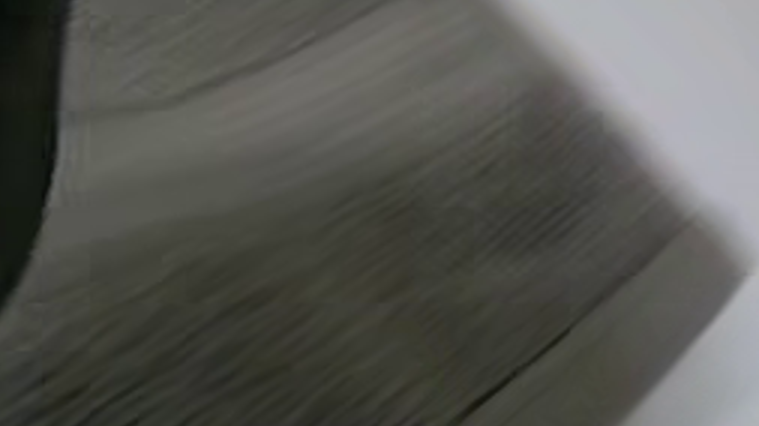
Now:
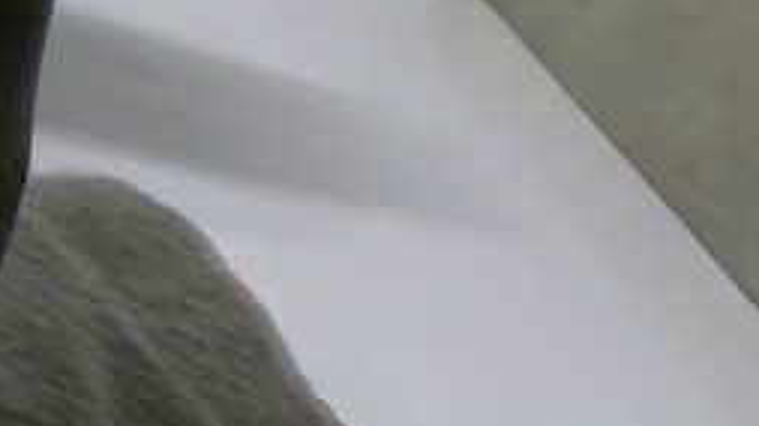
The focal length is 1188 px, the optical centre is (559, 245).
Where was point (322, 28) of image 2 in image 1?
out of view
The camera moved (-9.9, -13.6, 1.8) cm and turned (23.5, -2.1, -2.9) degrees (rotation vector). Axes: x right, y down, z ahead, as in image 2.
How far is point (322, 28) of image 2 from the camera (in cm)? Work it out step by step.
Match in image 1: out of view, so can't triangulate
Depth by eye ≈ 66.5 cm
